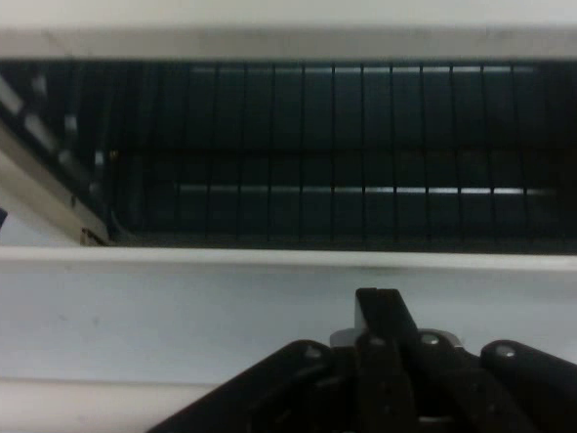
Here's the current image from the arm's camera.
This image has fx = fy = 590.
The camera sees the surface at 398,79 at a depth of 19.3 inches.
In this image, the depth of the surface at 487,203 is roughly 17.9 inches.
The actual distance between the surface at 297,7 and the surface at 52,297 is close to 14.6 inches.
The difference in camera distance, the surface at 52,297 minus the surface at 50,23, is 11.4 inches.
Of the two, the surface at 297,7 and the surface at 571,179, the farther is the surface at 571,179.
The distance between the lens and the surface at 165,10 is 7.3 inches.
A straight line from the surface at 571,179 to the surface at 50,23 would be 15.5 inches long.
The actual distance between the surface at 165,10 and the surface at 398,79 is close to 13.1 inches.
